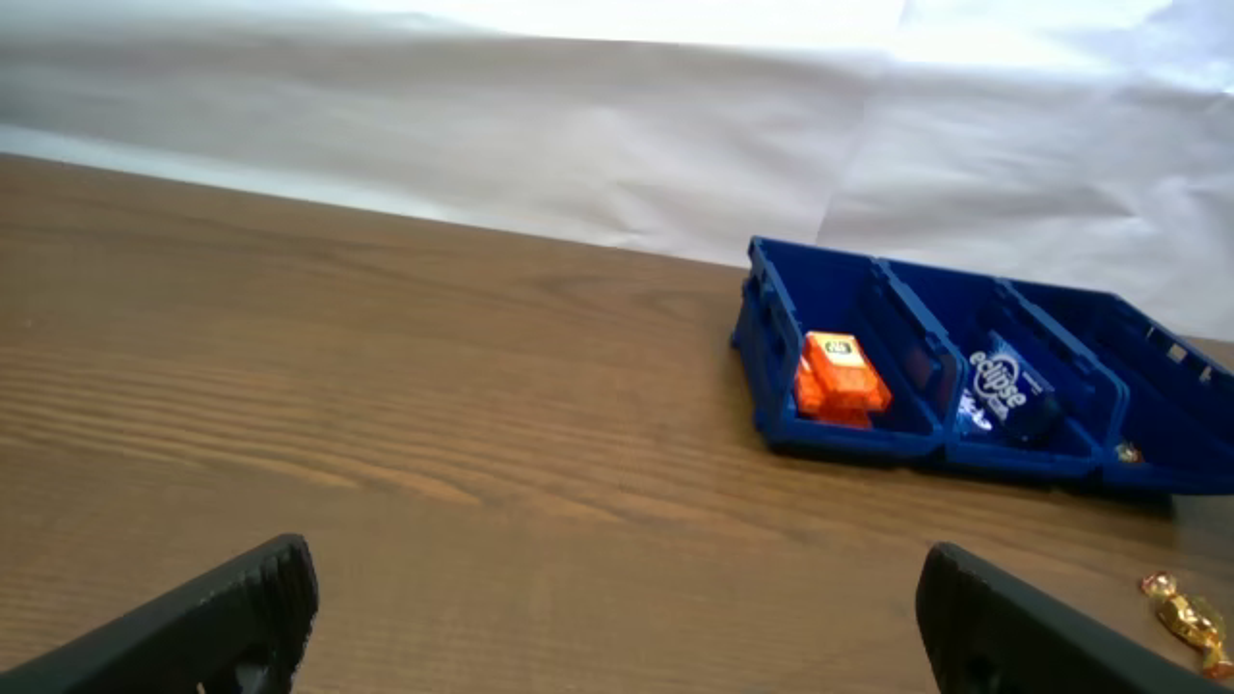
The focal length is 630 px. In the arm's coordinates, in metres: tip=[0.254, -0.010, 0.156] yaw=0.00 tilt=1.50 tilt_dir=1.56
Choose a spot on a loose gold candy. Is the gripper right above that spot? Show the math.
Loose gold candy: at (1179, 615)
Going straight down, the gripper lands: below the image
Offset right in the image ≈ 0.313 m
Offset up in the image ≈ 0.157 m
Image right, in the arm's axes = (cos(yaw), sin(yaw)) = (cos(0.00), sin(0.00)) = (1.000, 0.000)
Image up, in the arm's axes = (-sin(yaw), cos(yaw)) = (0.000, 1.000)
Move = offset right × image right + offset up × image up = 0.313 × (1.000, 0.000) + 0.157 × (0.000, 1.000) = (0.313, 0.157) m
Goal = tip + move = (0.254, -0.010) + (0.313, 0.157) = (0.567, 0.147) m
Length of the move = √(0.313² + 0.157²) = 0.350 m
Lined up (within 0.02 m)? 0.350 ≥ 0.02, so no
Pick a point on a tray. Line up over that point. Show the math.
Tray: at (776, 367)
Going straight down, the gripper lands: below the image
Offset right in the image ≈ 0.111 m
Offset up in the image ≈ 0.274 m
Image right, in the arm's axes = (cos(yaw), sin(yaw)) = (cos(0.00), sin(0.00)) = (1.000, 0.000)
Image up, in the arm's axes = (-sin(yaw), cos(yaw)) = (0.000, 1.000)
Move = offset right × image right + offset up × image up = 0.111 × (1.000, 0.000) + 0.274 × (0.000, 1.000) = (0.111, 0.274) m
Goal = tip + move = (0.254, -0.010) + (0.111, 0.274) = (0.365, 0.264) m
Length of the move = √(0.111² + 0.274²) = 0.296 m
Lined up before moving (within 0.02 m)? 0.296 ≥ 0.02, so no
